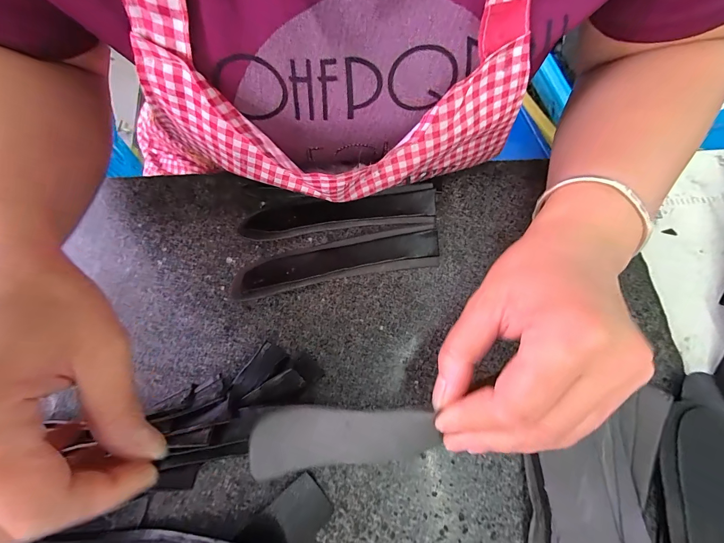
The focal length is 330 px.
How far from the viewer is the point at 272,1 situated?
0.15 metres

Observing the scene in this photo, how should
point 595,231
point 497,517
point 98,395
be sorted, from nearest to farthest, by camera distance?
point 98,395 < point 595,231 < point 497,517

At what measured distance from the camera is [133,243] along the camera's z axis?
0.28m

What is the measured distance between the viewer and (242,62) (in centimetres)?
16.8

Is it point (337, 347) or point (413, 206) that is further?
point (413, 206)

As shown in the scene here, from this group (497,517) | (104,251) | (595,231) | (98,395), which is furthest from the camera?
(104,251)

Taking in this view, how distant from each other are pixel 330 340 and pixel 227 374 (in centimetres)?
7.9

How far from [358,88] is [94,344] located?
18.3 cm

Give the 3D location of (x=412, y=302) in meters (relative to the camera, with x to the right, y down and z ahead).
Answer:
(0.040, 0.024, 0.259)

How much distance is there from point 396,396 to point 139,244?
9.61 inches

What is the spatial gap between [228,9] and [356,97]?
0.07 metres

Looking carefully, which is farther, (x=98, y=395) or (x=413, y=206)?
(x=413, y=206)

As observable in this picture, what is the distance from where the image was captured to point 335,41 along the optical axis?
0.548 ft

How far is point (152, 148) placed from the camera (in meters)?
0.35

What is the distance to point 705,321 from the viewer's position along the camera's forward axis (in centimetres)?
27.5

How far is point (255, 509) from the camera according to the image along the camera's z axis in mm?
215

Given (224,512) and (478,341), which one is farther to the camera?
(224,512)

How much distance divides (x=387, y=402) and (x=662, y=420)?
0.606ft

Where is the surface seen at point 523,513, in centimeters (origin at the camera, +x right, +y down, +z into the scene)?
(10.6, 15.8, 21.4)

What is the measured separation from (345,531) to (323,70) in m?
0.28

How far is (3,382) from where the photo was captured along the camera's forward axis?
11.8 centimetres

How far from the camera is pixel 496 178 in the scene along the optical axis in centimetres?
29.6

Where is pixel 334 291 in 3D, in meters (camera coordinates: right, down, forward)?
(-0.022, 0.016, 0.262)
